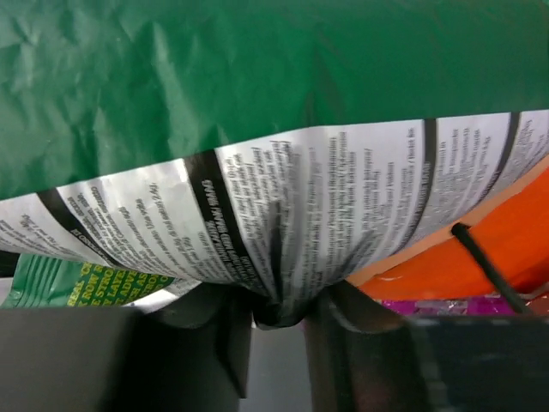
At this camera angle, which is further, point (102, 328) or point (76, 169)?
point (76, 169)

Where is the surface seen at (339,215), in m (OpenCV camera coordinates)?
(0.013, 0.001, 0.078)

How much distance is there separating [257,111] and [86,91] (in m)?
0.037

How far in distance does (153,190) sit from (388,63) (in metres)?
0.056

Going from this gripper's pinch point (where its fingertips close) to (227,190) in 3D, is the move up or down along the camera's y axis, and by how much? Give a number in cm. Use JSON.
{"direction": "up", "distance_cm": 2.2}

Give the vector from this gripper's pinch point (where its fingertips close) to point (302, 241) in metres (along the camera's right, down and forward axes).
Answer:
(0.006, -0.011, -0.069)

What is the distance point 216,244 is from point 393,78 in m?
0.053

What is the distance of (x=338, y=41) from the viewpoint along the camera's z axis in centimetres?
6.8

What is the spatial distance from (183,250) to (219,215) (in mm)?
14

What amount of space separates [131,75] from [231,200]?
3.3 cm

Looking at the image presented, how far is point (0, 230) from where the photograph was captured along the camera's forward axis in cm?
7.8

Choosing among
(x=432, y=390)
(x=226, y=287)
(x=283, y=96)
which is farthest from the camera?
(x=226, y=287)

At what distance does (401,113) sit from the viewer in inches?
2.75

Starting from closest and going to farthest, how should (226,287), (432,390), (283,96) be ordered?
(432,390)
(283,96)
(226,287)

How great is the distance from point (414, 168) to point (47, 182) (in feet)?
0.261

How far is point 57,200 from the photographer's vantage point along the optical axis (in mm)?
72

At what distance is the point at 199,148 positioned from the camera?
0.065 m

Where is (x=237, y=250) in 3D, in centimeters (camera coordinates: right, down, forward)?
(-1.0, 0.9, 8.0)

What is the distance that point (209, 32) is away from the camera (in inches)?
2.68

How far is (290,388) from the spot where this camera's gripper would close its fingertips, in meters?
0.476

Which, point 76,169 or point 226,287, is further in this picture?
point 226,287

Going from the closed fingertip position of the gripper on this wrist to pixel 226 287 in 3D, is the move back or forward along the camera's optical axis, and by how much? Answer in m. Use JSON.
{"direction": "back", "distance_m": 0.055}

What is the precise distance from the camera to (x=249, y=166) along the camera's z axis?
68 mm

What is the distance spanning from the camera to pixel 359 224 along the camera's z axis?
0.080 metres

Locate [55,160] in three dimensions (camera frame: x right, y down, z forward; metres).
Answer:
(-0.048, -0.011, 0.070)

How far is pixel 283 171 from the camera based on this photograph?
0.069 metres
